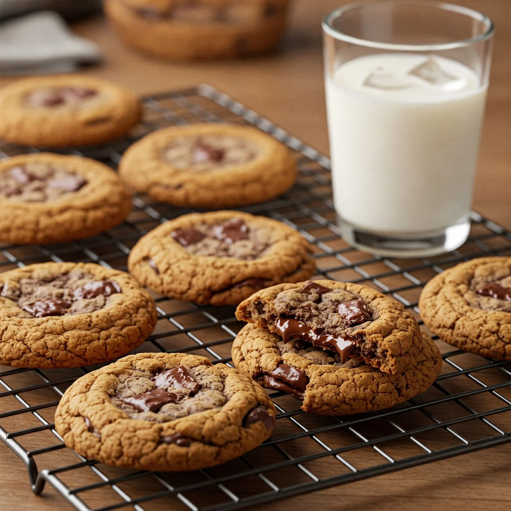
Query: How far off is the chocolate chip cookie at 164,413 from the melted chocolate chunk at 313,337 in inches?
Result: About 2.9 inches apart.
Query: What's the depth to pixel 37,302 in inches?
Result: Approximately 22.3 inches.
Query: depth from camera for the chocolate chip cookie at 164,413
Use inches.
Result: About 19.2 inches from the camera.
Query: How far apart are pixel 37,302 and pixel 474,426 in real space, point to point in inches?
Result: I'd say 7.7 inches.
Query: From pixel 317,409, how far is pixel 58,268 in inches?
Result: approx 6.1 inches
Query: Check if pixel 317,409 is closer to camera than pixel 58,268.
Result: yes
